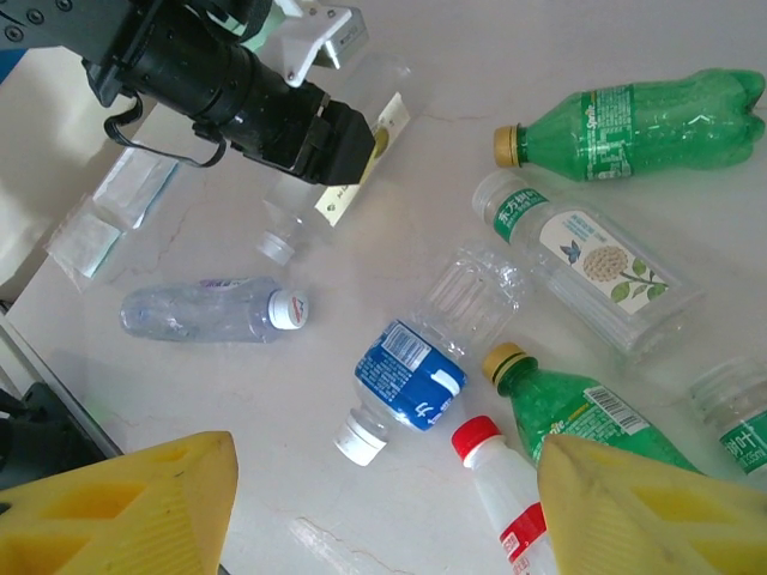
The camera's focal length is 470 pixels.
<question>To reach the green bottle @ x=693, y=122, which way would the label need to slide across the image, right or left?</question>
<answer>Right</answer>
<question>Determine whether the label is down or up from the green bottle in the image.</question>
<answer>Down</answer>
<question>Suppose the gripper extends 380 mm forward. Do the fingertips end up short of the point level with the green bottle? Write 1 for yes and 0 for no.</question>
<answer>0</answer>
